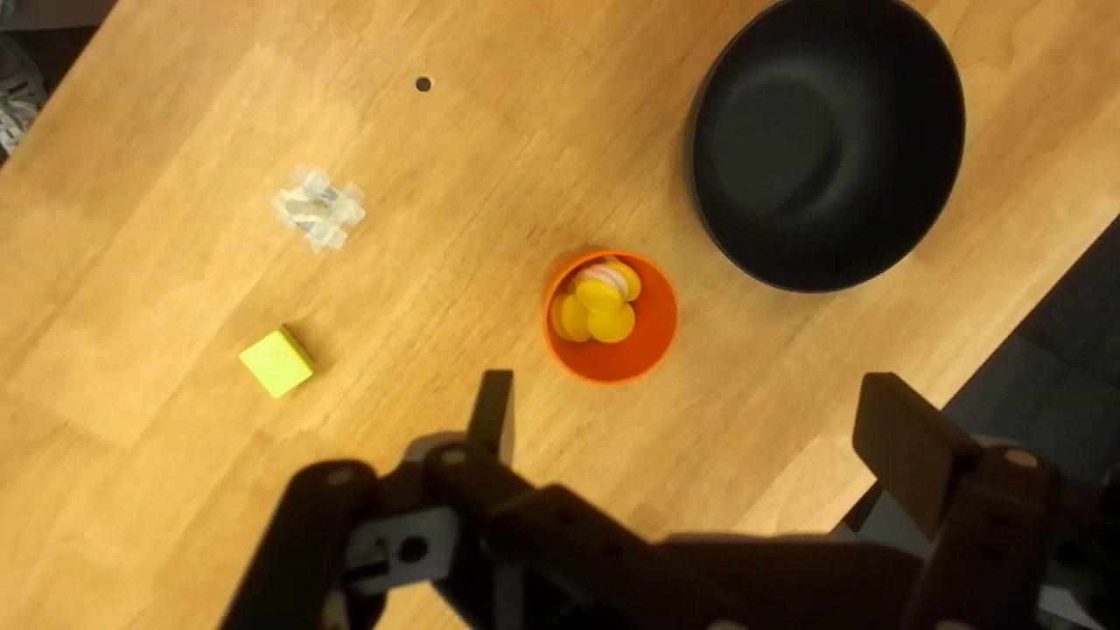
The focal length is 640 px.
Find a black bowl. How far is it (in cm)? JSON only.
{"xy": [826, 147], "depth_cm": 43.1}
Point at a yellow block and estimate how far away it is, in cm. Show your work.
Pixel: (277, 361)
Edges: (261, 339), (294, 387)
Apparent size = sqrt((294 - 261)^2 + (387 - 339)^2) = 58 px
Actual size ≈ 3.4 cm
Distance = focal length * actual size / apparent size = 640 * 3.4 / 58 = 37.5 cm
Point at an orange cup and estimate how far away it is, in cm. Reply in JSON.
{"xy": [608, 364], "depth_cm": 37.8}
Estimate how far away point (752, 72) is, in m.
0.41
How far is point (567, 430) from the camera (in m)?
0.46
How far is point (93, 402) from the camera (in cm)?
40.6
